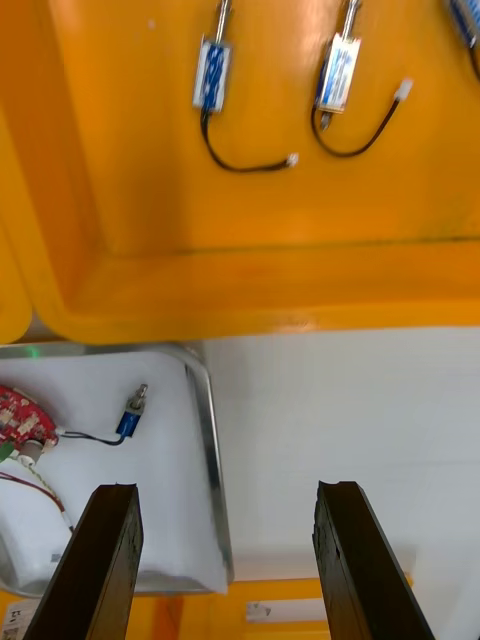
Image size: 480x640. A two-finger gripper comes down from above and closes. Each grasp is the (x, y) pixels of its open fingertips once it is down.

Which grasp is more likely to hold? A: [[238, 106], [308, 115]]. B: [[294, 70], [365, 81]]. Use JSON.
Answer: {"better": "B", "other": "finger_hits_object"}

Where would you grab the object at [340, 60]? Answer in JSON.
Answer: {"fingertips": [[296, 67], [364, 82]]}

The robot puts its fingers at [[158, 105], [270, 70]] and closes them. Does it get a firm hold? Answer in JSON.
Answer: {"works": true}

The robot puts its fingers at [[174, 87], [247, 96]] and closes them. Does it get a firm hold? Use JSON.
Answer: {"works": true}

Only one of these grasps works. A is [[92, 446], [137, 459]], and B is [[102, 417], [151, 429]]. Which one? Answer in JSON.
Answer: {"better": "B", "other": "misses"}

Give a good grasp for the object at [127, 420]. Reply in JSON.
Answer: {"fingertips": [[107, 412], [149, 425]]}

